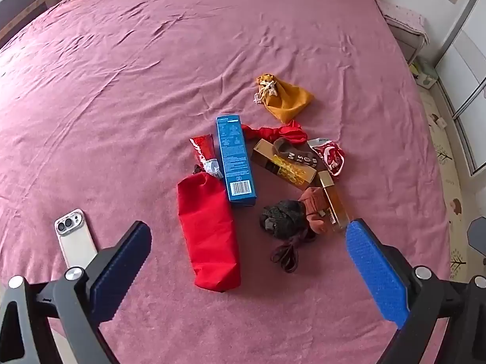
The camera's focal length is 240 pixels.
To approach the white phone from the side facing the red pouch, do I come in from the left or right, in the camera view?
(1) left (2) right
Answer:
(2)
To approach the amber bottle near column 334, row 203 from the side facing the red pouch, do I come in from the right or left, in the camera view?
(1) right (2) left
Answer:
(2)
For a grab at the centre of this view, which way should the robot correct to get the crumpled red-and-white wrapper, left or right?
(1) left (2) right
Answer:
(2)
